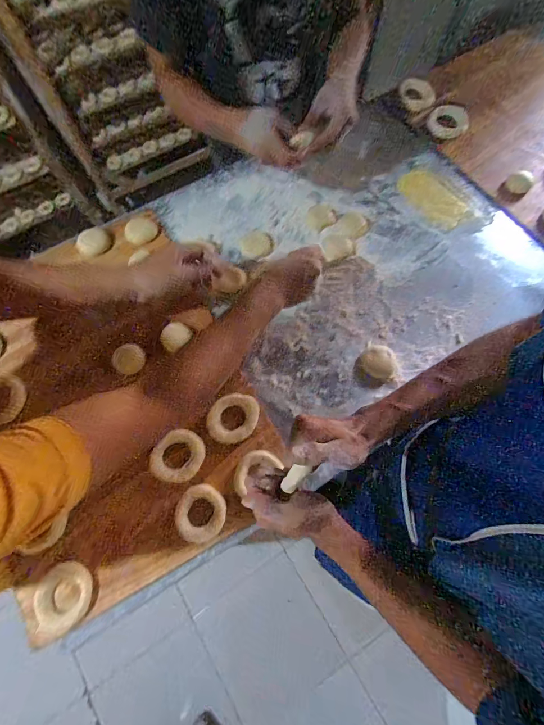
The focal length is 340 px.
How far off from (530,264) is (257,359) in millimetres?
540

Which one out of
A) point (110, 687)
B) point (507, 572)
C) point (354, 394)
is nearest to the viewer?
point (507, 572)

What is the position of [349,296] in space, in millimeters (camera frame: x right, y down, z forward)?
(141, -120, 626)

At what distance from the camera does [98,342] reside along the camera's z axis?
1.911 ft

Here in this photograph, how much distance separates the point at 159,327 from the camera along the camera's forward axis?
598mm

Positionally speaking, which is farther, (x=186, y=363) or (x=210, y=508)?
(x=186, y=363)

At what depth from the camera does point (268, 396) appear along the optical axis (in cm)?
56.4

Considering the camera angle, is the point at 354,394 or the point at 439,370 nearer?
the point at 439,370

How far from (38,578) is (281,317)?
1.720ft

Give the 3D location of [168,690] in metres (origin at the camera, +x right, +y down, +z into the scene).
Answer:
(-0.355, 1.124, 1.180)

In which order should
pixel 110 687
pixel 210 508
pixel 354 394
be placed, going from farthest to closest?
pixel 110 687, pixel 354 394, pixel 210 508

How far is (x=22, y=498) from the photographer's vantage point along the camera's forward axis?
0.295 m

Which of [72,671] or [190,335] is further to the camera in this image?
[72,671]

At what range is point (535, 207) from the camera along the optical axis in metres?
0.689

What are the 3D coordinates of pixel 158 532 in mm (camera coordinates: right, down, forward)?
(-165, 246, 497)

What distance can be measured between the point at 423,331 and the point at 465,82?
666 mm

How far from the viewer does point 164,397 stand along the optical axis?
55.9cm

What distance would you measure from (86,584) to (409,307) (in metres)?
0.666

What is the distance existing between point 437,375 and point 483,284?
32.9 centimetres

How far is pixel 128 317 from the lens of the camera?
59.4cm

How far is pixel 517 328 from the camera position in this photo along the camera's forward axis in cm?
39.4

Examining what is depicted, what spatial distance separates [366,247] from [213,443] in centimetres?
46.1

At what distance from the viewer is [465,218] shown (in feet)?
2.217
